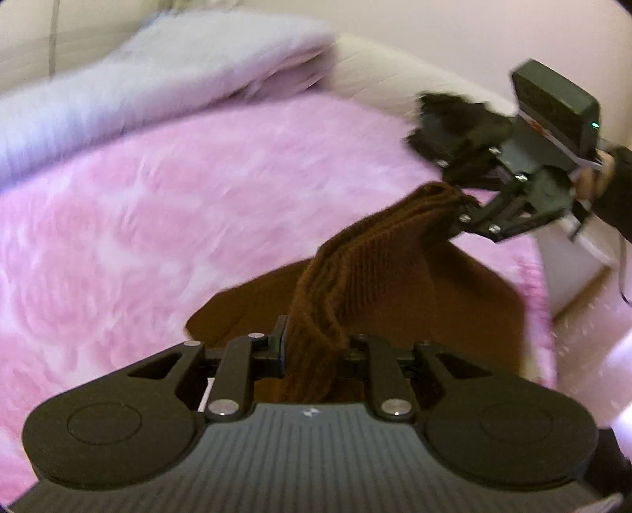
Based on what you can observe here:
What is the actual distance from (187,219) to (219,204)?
5.2 centimetres

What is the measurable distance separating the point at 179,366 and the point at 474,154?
26.7 centimetres

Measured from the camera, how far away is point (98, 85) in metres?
0.39

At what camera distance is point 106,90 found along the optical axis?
1.292ft

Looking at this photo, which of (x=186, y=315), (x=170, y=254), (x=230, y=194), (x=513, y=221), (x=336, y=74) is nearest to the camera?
(x=513, y=221)

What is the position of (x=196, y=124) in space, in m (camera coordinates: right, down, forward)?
(-0.242, -0.270, 0.545)

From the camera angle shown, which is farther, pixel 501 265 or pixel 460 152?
pixel 501 265

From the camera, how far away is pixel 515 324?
28.2cm

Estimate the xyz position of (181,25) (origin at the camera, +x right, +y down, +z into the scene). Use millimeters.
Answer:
(-450, -791, 723)

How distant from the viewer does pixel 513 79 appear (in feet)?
0.61

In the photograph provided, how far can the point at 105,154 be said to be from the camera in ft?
1.27

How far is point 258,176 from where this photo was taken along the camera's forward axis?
43.1 centimetres

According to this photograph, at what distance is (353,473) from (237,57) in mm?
791

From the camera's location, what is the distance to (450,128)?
23.78 inches

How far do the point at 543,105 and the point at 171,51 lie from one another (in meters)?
0.90

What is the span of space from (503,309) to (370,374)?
305 mm

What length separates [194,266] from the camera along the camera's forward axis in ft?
0.91

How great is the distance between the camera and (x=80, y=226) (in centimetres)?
26.8

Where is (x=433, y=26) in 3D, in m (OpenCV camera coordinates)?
(0.519, -0.959, 0.895)

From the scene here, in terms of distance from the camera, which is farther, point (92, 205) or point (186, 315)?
point (92, 205)

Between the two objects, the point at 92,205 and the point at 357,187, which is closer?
the point at 92,205

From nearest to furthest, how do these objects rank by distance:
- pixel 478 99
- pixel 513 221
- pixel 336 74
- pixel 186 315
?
pixel 513 221, pixel 186 315, pixel 478 99, pixel 336 74

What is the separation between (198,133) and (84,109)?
0.781ft
